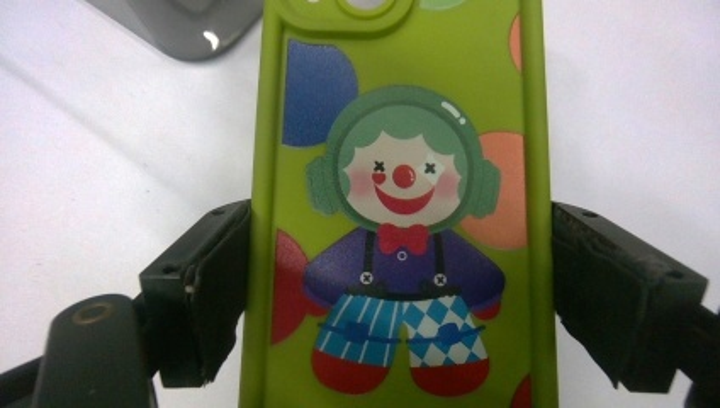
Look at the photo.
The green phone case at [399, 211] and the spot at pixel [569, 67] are 126 mm apart.
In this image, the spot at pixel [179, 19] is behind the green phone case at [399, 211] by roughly 66 mm.
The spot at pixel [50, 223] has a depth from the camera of 131 mm.
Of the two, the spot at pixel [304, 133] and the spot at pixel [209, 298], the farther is the spot at pixel [304, 133].
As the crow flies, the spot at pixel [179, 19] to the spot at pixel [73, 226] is 90 mm.
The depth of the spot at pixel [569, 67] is 157 mm.
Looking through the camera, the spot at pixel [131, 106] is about 143 mm away.
